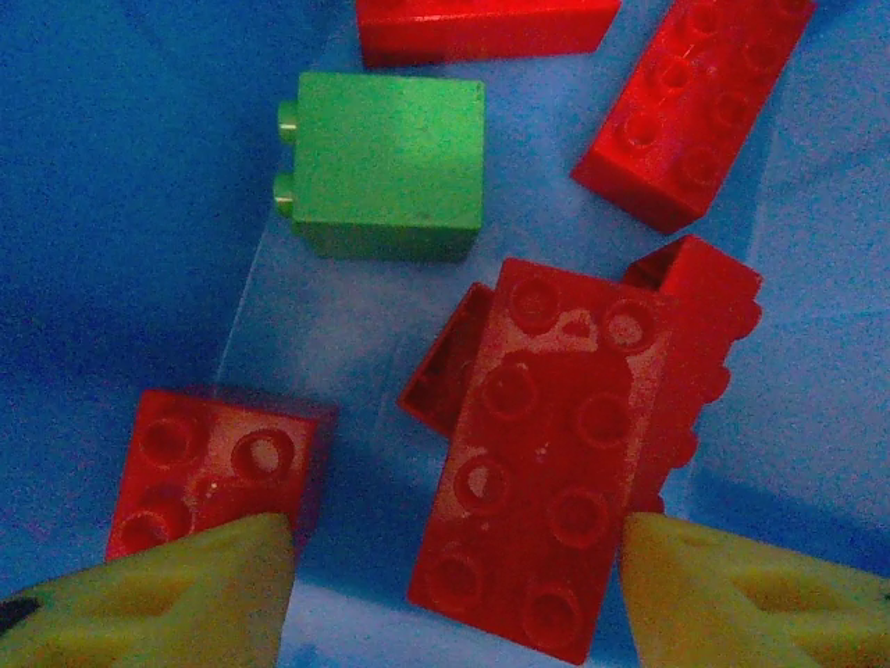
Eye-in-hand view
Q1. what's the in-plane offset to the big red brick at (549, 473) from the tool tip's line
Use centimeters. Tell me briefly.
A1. The offset is 1.5 cm right and 1.4 cm up.

